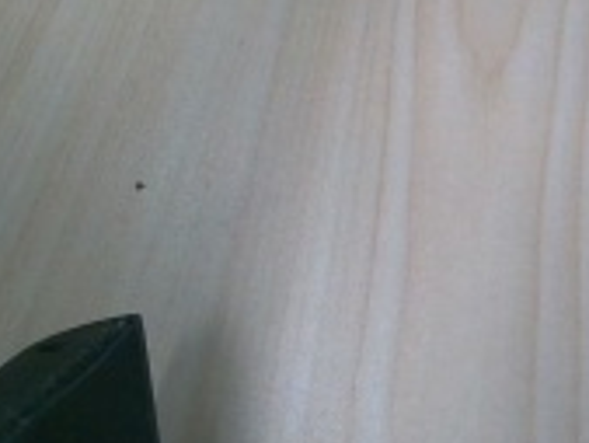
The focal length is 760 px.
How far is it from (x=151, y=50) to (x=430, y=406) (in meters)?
0.08

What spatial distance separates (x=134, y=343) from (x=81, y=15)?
0.279 feet

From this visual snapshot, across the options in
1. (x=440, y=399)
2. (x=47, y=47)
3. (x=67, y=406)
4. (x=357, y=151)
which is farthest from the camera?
(x=47, y=47)

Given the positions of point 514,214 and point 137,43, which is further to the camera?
point 137,43

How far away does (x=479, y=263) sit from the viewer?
0.11 metres

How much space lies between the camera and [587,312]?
0.334ft

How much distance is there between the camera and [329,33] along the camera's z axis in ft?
0.45

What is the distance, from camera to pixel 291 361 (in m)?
0.10

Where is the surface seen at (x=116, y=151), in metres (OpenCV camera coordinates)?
(-0.027, -0.011, 0.130)

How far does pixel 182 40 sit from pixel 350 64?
0.099 feet

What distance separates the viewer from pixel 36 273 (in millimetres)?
119

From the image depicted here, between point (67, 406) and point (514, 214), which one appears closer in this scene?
point (67, 406)

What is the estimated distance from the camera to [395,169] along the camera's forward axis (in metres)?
0.12

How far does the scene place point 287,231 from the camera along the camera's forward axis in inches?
4.60

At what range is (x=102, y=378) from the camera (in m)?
0.08

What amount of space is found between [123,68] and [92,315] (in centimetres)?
4.7

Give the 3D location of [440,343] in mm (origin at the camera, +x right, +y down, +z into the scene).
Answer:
(20, 17, 103)

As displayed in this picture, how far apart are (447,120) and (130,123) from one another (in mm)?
52

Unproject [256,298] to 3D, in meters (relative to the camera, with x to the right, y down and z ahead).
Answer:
(-0.005, 0.011, 0.111)

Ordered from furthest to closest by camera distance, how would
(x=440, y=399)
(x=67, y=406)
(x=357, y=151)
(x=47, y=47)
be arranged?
(x=47, y=47), (x=357, y=151), (x=440, y=399), (x=67, y=406)

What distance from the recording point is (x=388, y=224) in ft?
0.38

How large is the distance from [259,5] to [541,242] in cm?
6.9
